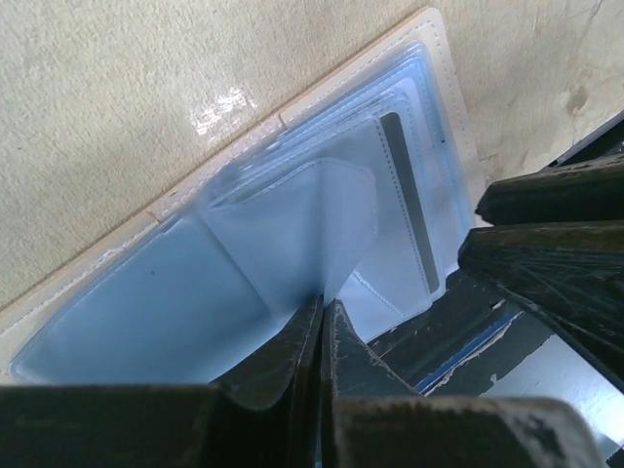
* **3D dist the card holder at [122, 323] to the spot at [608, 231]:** 12.6 cm.
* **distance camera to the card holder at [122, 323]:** 12.5 cm.
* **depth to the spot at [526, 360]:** 25.5 cm.
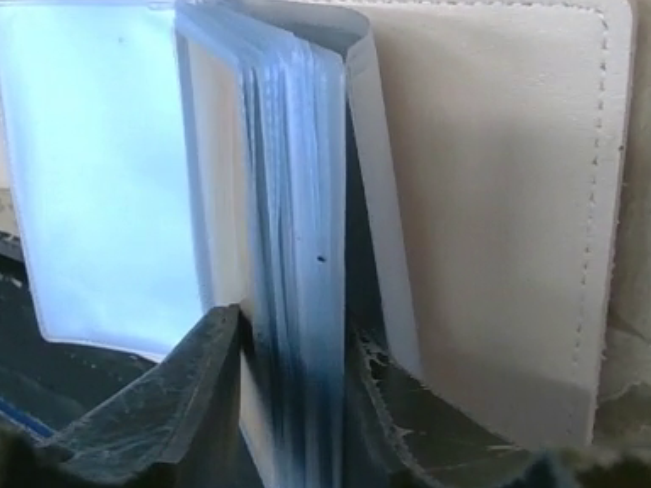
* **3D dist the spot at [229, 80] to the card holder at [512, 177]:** 5.4 cm.
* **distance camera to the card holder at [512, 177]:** 13.1 cm.
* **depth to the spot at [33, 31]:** 17.1 cm.
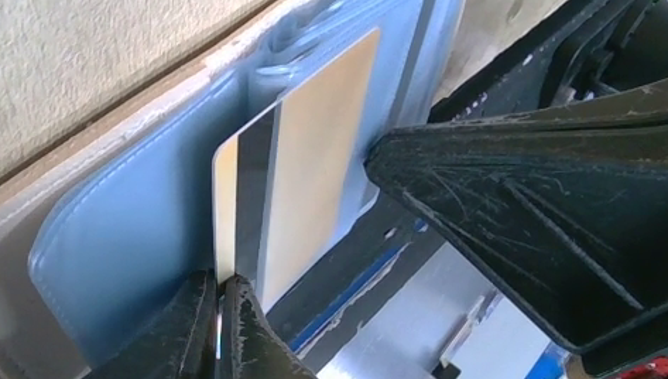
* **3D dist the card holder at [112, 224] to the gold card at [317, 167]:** 6.4 cm.
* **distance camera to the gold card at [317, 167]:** 15.8 cm.
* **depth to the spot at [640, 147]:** 15.6 cm.
